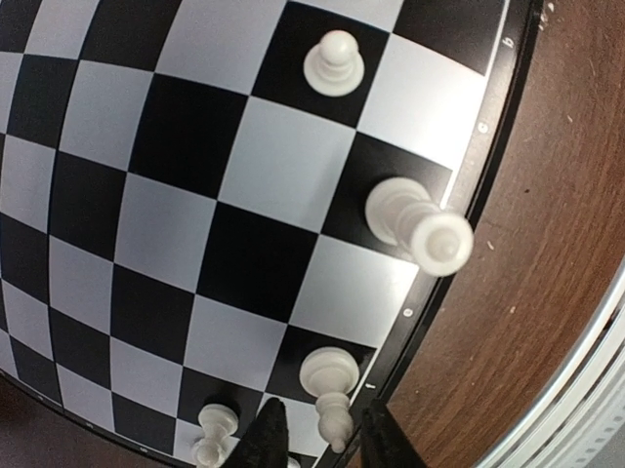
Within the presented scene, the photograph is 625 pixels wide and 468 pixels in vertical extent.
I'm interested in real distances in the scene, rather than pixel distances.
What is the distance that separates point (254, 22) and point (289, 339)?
3.87 inches

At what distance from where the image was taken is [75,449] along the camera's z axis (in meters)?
0.15

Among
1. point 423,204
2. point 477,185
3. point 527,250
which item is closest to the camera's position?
point 423,204

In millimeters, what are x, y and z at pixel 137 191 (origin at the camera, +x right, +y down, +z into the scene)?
(-57, -16, 90)

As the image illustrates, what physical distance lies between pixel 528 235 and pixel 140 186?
0.464ft

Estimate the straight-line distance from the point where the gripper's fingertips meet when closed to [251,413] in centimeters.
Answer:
3.7

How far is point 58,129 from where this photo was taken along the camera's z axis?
0.271ft

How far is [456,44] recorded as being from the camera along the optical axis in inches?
3.14

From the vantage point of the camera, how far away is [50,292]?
0.324 ft

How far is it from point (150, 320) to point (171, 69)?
0.08 metres

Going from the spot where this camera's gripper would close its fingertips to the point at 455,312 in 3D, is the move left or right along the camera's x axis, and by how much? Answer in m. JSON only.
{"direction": "right", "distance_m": 0.052}

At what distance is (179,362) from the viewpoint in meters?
0.11

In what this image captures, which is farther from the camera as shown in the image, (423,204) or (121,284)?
(121,284)

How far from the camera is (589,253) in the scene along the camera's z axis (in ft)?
0.38

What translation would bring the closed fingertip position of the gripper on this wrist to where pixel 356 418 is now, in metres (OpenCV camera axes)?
(0.013, 0.016, 0.023)

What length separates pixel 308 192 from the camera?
0.09 meters

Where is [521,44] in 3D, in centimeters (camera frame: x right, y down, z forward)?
(6.4, -6.4, 7.9)

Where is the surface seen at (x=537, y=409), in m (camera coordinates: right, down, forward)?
(0.121, 0.093, 0.141)

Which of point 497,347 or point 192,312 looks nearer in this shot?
point 192,312

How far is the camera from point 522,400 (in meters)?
0.14

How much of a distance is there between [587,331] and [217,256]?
0.588ft

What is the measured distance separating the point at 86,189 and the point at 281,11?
83 mm

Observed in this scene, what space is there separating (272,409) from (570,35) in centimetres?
17.8

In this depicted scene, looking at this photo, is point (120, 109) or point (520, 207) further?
point (520, 207)

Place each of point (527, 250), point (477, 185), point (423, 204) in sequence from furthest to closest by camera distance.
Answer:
point (527, 250), point (477, 185), point (423, 204)

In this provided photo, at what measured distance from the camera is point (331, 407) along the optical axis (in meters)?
0.09

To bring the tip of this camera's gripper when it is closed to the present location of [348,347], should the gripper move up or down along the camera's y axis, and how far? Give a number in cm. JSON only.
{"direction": "up", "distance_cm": 1.8}
